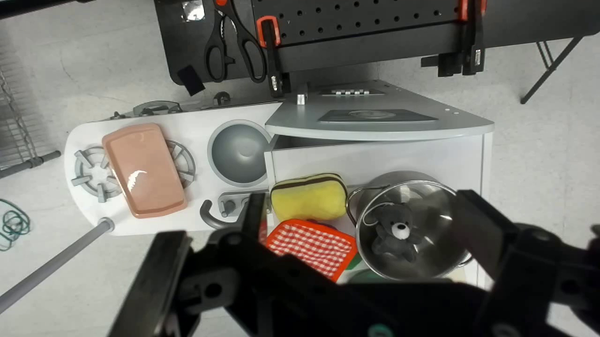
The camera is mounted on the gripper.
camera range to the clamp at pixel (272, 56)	473 millimetres
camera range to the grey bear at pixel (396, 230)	380 millimetres
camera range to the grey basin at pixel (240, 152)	849 millimetres
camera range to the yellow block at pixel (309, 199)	372 millimetres
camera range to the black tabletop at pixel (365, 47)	483 millimetres
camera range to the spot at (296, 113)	472 millimetres
